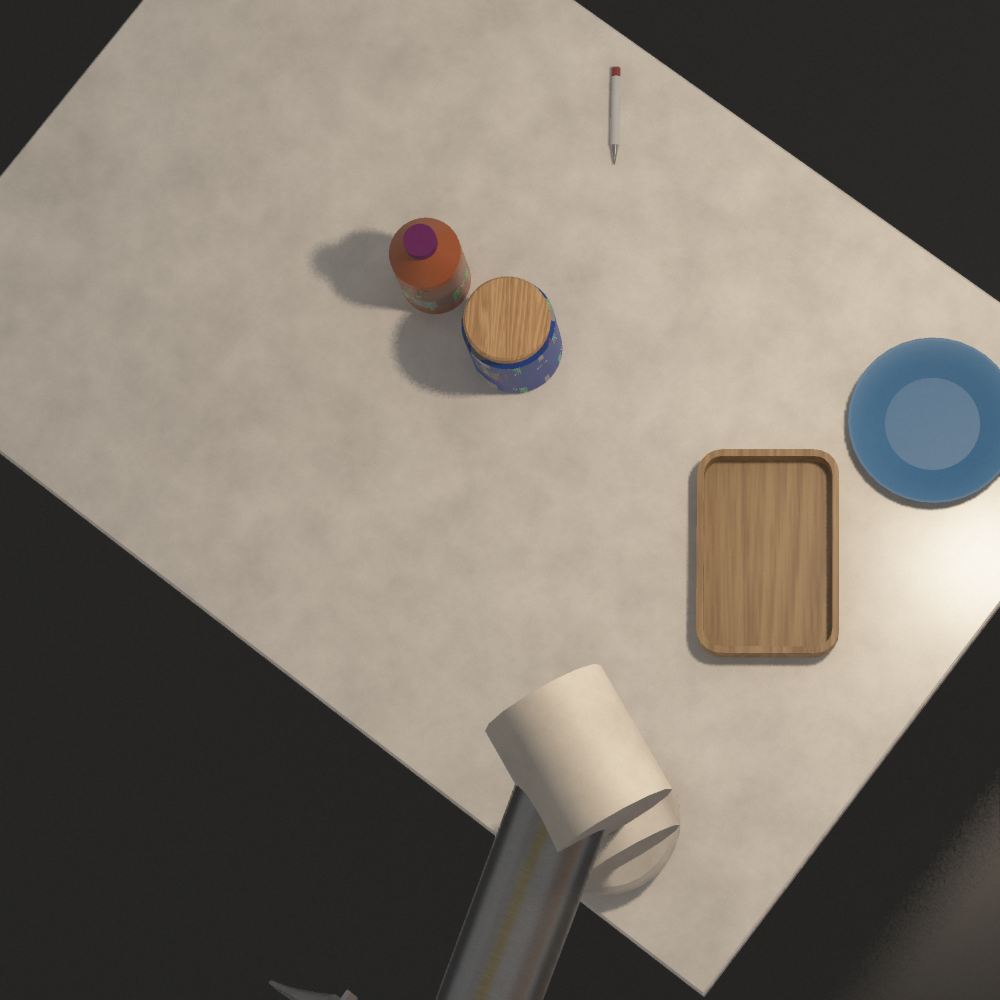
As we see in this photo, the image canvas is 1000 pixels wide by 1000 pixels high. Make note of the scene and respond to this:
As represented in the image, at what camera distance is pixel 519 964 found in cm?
265.0

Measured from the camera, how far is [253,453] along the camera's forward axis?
124.51 inches

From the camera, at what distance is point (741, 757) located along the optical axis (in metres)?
3.067

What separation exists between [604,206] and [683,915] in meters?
0.662

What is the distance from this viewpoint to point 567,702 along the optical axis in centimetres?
261.2

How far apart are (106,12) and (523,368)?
140.6cm

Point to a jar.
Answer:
(512, 334)

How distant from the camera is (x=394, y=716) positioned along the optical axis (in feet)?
10.179

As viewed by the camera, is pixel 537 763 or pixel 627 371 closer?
pixel 537 763

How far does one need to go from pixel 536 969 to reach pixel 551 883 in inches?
2.90

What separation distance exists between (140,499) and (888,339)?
0.706 metres

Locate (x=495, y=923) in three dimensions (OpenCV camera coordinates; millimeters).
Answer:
(-3, 329, 2647)

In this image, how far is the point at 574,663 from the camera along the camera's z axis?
3.098 metres

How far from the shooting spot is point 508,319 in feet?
9.980

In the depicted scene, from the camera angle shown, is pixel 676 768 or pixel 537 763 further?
pixel 676 768

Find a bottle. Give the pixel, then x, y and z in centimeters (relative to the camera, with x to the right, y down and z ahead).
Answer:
(430, 265), at (-6.2, -21.0, 306.3)

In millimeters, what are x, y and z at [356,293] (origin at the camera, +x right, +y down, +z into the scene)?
(-134, -193, 3184)

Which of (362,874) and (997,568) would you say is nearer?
(997,568)

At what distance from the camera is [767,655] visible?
307.2 centimetres
